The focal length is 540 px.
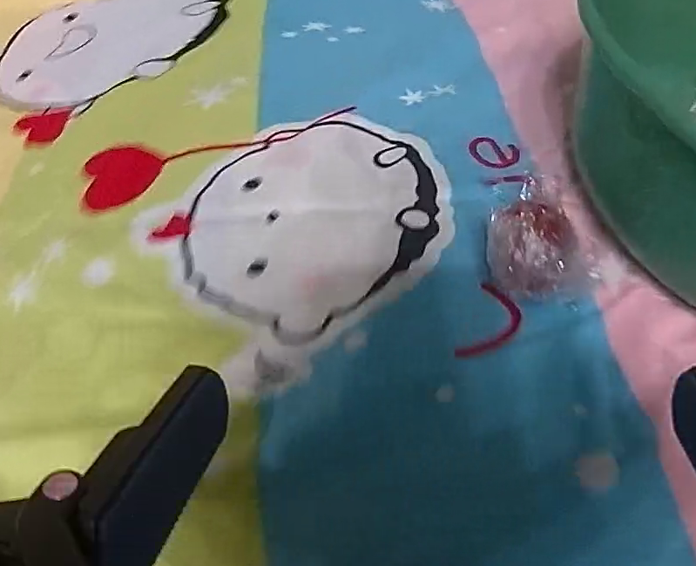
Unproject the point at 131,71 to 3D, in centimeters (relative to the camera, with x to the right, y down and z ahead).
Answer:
(-12.6, -11.1, 26.4)

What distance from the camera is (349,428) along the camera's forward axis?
0.15m

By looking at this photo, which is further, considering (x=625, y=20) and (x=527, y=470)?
(x=625, y=20)

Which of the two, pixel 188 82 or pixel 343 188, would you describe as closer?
pixel 343 188

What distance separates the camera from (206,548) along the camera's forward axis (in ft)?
0.44

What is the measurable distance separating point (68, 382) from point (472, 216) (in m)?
0.16

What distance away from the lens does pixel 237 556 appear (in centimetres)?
13.2

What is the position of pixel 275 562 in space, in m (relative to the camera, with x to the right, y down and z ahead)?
(-0.023, 0.076, 0.132)

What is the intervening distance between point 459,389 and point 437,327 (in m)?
0.02

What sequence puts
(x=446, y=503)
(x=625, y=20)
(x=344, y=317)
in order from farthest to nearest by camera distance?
(x=625, y=20) → (x=344, y=317) → (x=446, y=503)

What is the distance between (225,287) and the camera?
0.18m

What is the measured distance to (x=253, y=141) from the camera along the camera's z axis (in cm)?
22.7

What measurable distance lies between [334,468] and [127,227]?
4.85 inches

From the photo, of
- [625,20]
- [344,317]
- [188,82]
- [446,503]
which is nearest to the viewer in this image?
[446,503]

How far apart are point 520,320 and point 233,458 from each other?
10.2 cm

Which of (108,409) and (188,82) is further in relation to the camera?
(188,82)

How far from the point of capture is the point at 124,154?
226 millimetres

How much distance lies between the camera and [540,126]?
9.05 inches

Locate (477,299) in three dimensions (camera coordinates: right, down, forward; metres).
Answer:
(0.044, 0.006, 0.178)

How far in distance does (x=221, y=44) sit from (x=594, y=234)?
0.728ft

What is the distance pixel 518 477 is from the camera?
5.55 inches

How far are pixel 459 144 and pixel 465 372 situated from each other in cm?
10.8

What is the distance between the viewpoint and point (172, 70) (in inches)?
10.37
